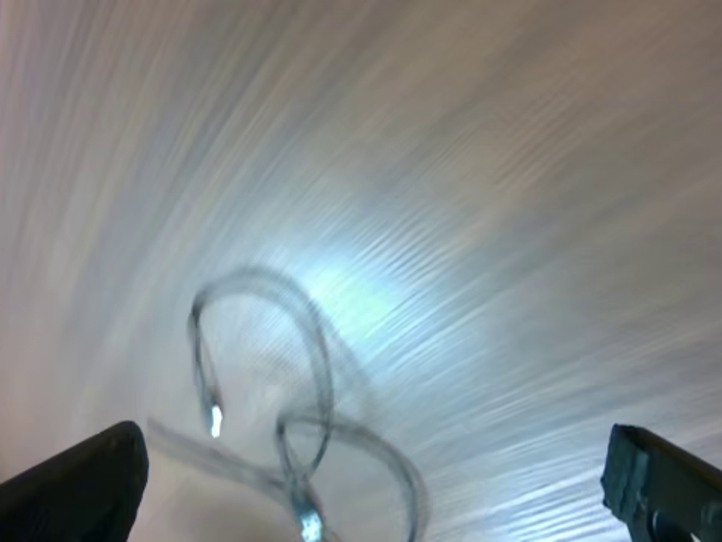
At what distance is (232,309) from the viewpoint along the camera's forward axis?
0.341 m

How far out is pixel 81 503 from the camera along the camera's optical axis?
77mm

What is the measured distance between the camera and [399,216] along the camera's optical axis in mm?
247

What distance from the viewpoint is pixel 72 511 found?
7.5cm

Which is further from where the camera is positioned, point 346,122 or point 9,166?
point 9,166

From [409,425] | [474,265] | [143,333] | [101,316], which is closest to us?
[474,265]

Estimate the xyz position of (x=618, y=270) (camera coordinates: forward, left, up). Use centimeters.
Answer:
(19.6, -10.7, 0.0)

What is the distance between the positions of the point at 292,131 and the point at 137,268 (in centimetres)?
19.8

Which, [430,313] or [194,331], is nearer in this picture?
[430,313]

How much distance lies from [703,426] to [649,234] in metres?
0.085

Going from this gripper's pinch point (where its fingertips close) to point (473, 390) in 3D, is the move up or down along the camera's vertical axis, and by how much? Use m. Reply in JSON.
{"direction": "down", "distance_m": 0.028}

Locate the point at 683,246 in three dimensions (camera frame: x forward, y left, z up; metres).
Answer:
(0.181, -0.124, 0.010)

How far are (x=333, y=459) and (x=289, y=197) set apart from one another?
0.573ft

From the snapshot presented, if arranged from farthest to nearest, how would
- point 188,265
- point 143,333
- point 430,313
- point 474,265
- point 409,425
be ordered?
point 143,333, point 188,265, point 409,425, point 430,313, point 474,265

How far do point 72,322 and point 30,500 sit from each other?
47.4cm

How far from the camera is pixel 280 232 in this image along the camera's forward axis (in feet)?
0.969

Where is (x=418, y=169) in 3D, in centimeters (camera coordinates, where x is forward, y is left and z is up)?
(23.4, -2.8, 4.9)

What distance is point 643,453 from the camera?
8.4cm

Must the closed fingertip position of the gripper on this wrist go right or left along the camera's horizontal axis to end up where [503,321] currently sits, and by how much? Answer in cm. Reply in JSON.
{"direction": "right", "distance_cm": 6.4}

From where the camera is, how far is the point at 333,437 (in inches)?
12.60

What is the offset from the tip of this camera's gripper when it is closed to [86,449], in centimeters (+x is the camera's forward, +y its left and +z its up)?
(-1.5, 4.8, 0.6)

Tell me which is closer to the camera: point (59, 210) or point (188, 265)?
point (188, 265)

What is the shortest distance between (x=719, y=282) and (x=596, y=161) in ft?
0.213

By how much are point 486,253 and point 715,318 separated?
9.4 cm

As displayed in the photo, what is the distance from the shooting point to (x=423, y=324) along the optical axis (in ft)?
0.844

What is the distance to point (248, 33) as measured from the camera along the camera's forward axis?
0.268 meters

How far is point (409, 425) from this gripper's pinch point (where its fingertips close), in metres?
0.196
